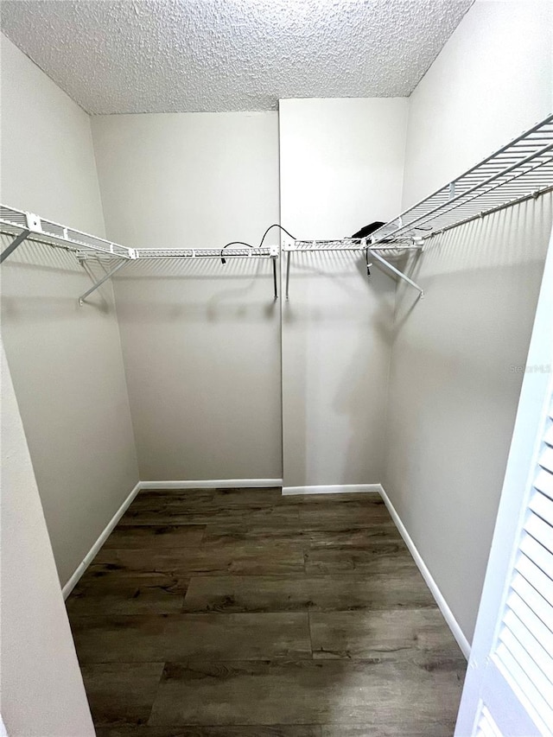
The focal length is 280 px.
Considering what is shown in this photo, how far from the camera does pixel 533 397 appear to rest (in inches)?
23.0

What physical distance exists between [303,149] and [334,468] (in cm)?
215

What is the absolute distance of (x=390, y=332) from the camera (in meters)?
1.93

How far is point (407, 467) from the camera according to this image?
1.76 m

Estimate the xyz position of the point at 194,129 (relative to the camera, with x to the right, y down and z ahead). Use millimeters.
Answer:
(-507, -1485, 1738)

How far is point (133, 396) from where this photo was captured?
2.12m

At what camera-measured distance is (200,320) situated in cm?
199

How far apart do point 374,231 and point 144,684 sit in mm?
2278

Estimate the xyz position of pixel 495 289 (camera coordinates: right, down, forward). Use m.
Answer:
(0.80, -0.29, 1.02)

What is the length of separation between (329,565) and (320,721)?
627 mm

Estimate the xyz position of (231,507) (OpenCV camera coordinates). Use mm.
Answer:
(-336, 1031, 2076)

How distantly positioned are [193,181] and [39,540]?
1.98 metres

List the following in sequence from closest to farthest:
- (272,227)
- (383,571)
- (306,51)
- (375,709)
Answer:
(375,709)
(306,51)
(383,571)
(272,227)

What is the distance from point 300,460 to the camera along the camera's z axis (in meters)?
2.13

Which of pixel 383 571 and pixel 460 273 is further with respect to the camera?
pixel 383 571

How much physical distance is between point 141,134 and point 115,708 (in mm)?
2846

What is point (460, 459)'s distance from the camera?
4.09 ft

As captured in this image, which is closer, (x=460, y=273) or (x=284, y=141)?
(x=460, y=273)

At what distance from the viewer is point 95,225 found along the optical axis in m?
1.78

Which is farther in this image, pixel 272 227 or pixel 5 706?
pixel 272 227

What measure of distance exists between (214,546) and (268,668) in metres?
0.70

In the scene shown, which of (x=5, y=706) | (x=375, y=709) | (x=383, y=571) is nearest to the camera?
(x=5, y=706)

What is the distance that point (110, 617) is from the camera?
139 cm
